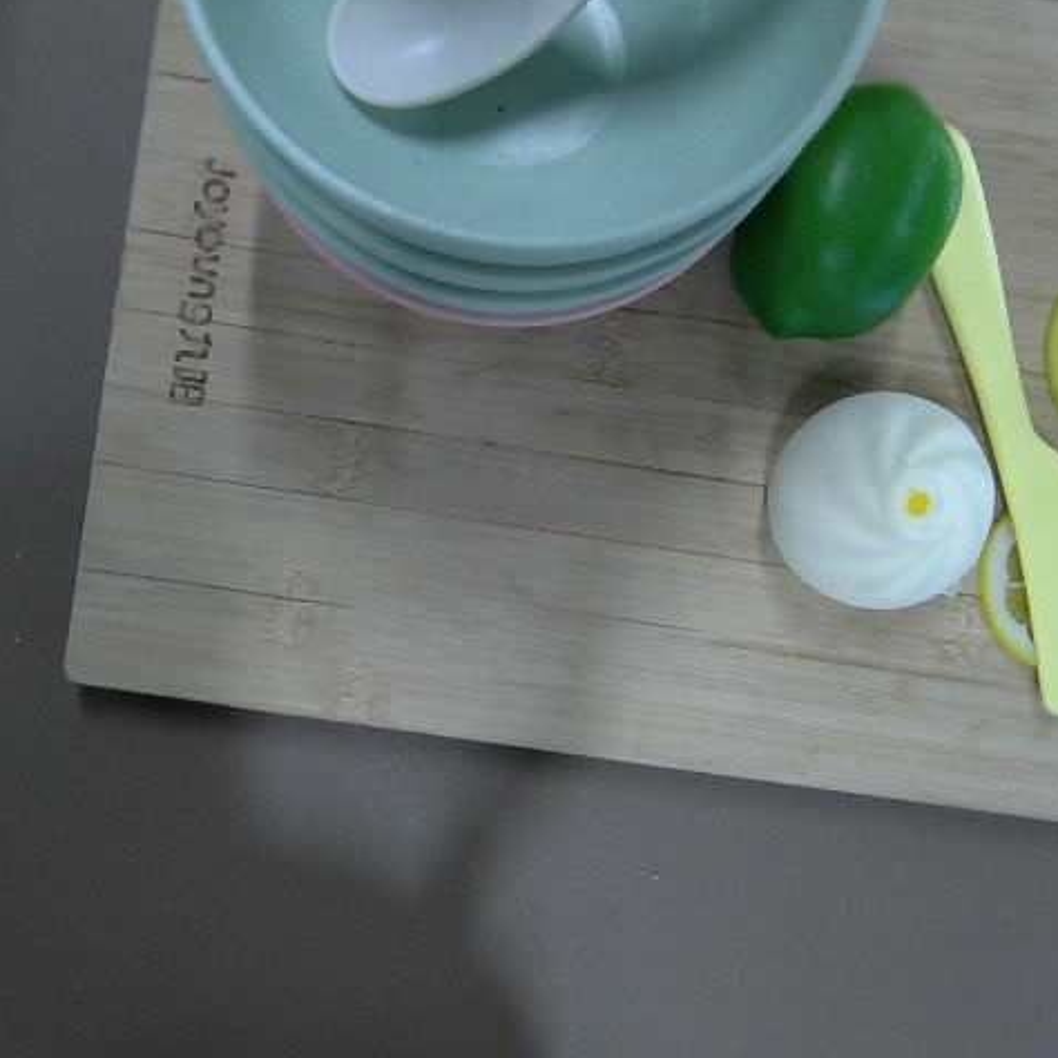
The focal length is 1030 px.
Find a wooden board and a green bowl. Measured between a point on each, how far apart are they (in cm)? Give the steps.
Wooden board: pixel (369, 512), depth ~ 30.0 cm
Green bowl: pixel (672, 99), depth ~ 23.9 cm
Difference across the image ~ 12.2 cm
Depth difference = 30.0 - 23.9 = 6.1 cm
Total distance = sqrt(difference across the image**2 + depth difference**2) = sqrt(12.2**2 + 6.1**2) = 13.6 cm
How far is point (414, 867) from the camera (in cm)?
31.5
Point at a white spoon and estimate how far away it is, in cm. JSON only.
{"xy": [405, 43], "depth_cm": 23.4}
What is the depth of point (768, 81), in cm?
21.9
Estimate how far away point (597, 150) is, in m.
0.241
